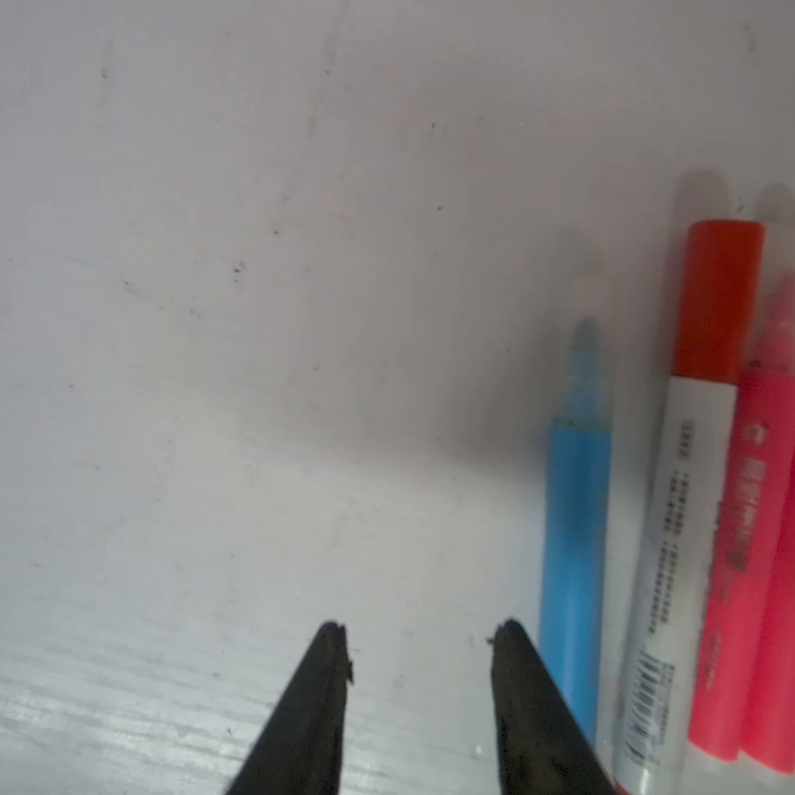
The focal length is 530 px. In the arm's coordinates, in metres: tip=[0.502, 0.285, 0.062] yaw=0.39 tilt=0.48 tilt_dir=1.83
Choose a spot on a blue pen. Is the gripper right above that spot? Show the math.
Blue pen: pixel (572, 537)
Spot straight below the gripper: (405, 553)
Error right in the picture ≈ 0.042 m
Error up in the picture ≈ 0.005 m
Picture right, in the arm's axes = (cos(yaw), sin(yaw)) = (cos(0.39), sin(0.39)) = (0.925, 0.380)
Picture up, in the arm's axes = (-sin(yaw), cos(yaw)) = (-0.380, 0.925)
Move = error right * picture right + error up * picture up = 0.042 * (0.925, 0.380) + 0.005 * (-0.380, 0.925) = (0.037, 0.021) m
Target = tip + move = (0.502, 0.285) + (0.037, 0.021) = (0.539, 0.306) m
Length of the move = sqrt(0.037^2 + 0.021^2) = 0.043 m
Lined up (within 0.02 m)? 0.043 >= 0.02, so no
